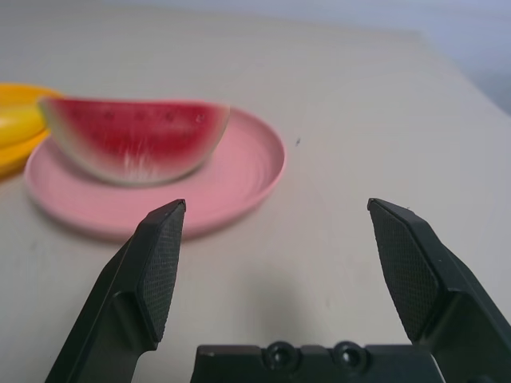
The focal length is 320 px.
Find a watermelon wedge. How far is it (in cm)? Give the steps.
Pixel: (132, 137)
Endpoints: (131, 186), (134, 101)
Apparent size = √((134 − 131)² + (186 − 101)²) = 85 px
True size ≈ 6.5 cm
Depth = focal length × true size ÷ apparent size = 320 × 6.5 ÷ 85 = 24.5 cm
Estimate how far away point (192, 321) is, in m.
0.179
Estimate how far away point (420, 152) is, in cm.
32.7
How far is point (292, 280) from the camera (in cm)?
20.4
